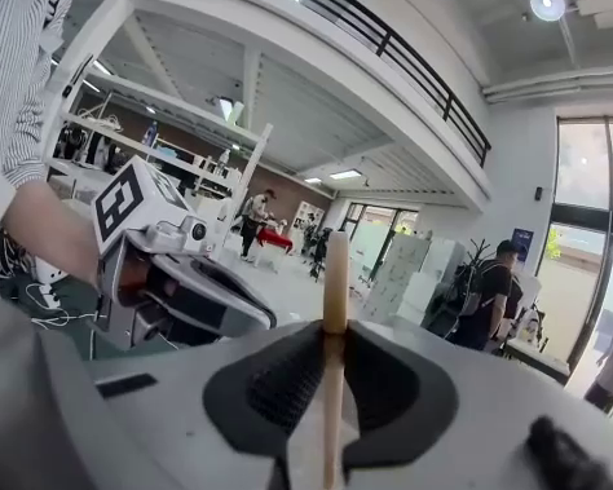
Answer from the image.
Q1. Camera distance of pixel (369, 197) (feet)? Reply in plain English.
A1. The estimated depth of pixel (369, 197) from the camera is 16.3 ft.

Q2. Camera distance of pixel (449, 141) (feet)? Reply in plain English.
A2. The estimated depth of pixel (449, 141) from the camera is 5.9 ft.

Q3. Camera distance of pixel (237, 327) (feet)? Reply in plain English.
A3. The estimated depth of pixel (237, 327) from the camera is 0.5 ft.

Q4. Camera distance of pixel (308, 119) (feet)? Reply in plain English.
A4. The estimated depth of pixel (308, 119) from the camera is 9.4 ft.

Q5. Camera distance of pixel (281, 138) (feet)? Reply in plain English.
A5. The estimated depth of pixel (281, 138) from the camera is 13.7 ft.

